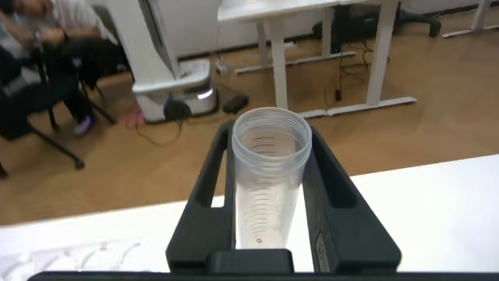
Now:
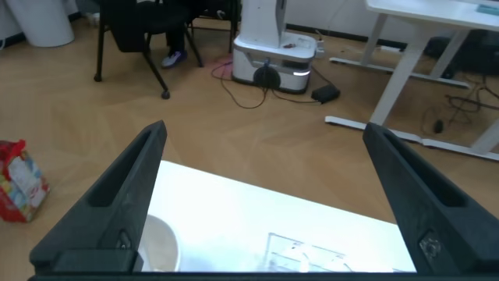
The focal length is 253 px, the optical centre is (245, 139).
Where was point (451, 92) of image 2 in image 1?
[344, 62]
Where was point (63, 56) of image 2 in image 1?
out of view
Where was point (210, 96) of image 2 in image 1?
[128, 147]
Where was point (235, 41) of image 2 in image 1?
[134, 88]
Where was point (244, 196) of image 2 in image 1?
[25, 237]
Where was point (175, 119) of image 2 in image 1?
[95, 182]
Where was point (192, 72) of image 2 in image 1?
[107, 130]
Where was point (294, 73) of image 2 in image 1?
[198, 97]
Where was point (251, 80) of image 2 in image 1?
[163, 117]
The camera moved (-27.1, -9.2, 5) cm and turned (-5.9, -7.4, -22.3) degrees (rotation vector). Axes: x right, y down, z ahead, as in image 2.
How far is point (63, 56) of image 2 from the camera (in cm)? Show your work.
Match in image 1: out of view, so can't triangulate
Depth ≈ 202.6 cm
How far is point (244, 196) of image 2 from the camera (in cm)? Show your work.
Match in image 1: (25, 237)
Lens distortion: small
Without the rotation = (25, 237) rotated by (5.9, 7.4, 22.3) degrees = (66, 127)
Shift in x = 66 - 244 = -178 px
Pixels from centre = 66 - 245 = -179 px
Depth = (focal length × move right - pixels from centre × move ahead) / shift = (253 × (-27.1) - (-179) × 5) / (-178) = (-6856.3 - (-895)) / (-178) = -5961.3 / (-178) = 33.5 cm
